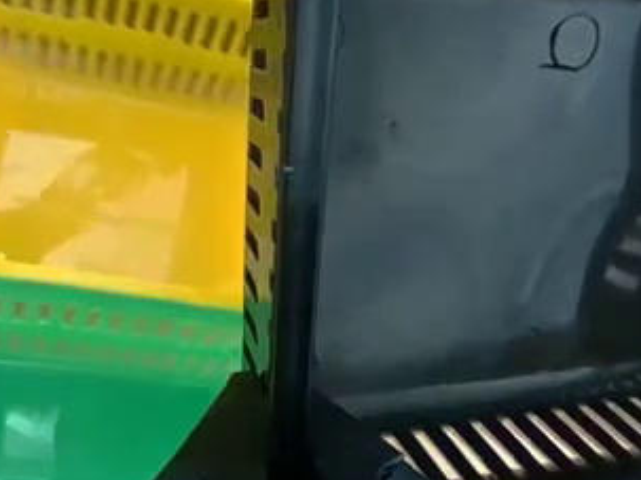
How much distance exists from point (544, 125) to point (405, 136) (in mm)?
38

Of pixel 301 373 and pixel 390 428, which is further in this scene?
pixel 390 428

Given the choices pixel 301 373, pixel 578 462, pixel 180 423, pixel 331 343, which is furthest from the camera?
pixel 180 423

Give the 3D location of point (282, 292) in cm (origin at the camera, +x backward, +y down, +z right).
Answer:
(-8.1, 0.6, -0.5)

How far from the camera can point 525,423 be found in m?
0.181

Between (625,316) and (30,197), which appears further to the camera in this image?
(30,197)

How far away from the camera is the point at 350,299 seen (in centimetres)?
15.6

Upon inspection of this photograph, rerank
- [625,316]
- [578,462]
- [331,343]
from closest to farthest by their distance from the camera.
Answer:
[331,343] → [578,462] → [625,316]

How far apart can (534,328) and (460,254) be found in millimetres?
33

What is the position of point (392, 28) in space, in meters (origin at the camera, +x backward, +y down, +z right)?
(-0.146, -0.043, 0.014)

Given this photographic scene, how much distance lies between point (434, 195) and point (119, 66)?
0.138 metres

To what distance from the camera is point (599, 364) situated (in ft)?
0.646

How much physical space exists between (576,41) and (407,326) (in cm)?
7.5

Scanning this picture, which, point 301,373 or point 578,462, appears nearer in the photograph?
point 301,373

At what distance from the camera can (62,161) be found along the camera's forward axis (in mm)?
239

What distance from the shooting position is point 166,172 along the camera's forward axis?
0.835 ft

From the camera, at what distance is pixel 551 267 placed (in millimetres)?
183

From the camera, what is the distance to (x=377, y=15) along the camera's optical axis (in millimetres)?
144

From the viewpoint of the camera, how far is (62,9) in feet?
0.723

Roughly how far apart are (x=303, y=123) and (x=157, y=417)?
169mm

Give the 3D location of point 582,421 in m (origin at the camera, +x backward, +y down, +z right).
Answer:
(-0.187, 0.047, 0.066)

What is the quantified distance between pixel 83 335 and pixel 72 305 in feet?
0.063

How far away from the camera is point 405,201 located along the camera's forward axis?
15.8 cm
